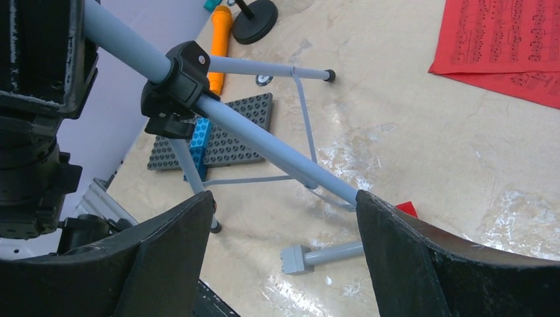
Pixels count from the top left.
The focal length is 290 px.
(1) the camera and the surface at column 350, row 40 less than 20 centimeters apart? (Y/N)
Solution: N.
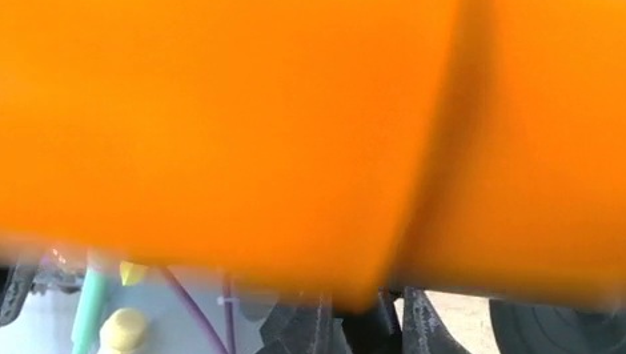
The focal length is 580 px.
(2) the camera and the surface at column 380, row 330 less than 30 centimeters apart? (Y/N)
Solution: Y.
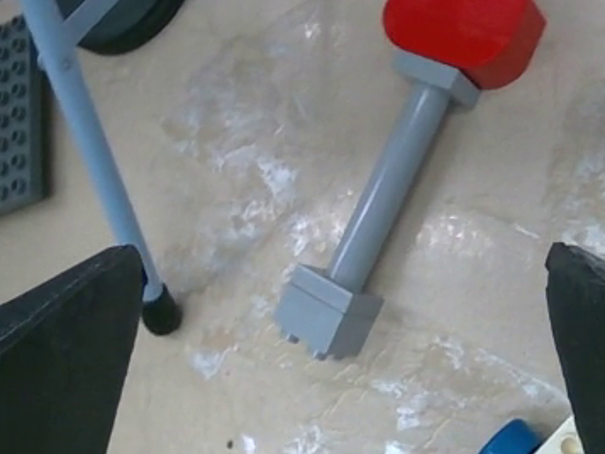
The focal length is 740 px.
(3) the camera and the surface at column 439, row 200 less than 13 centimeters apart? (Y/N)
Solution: N.
